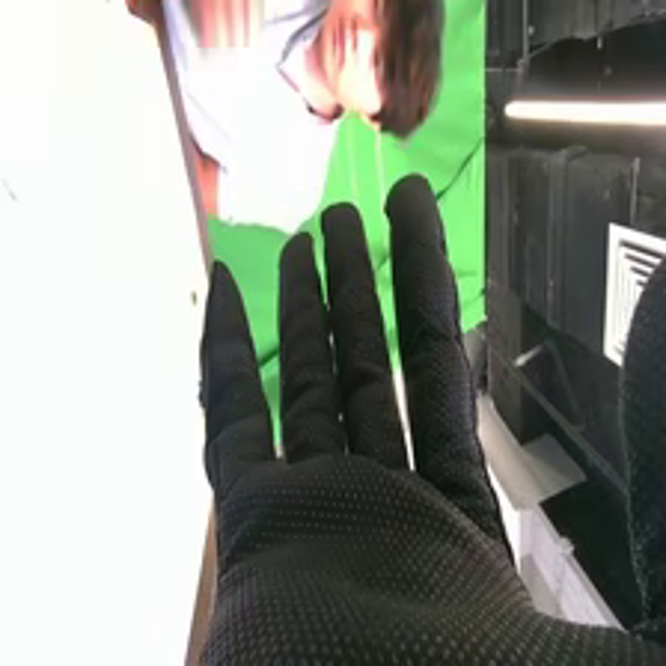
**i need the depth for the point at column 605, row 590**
93.5 in.

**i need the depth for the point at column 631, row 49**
75.6 in.

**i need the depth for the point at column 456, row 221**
58.6 in.

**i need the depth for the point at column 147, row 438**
10.3 in.

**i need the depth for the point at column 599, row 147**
79.3 in.

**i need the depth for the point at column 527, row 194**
99.0 in.

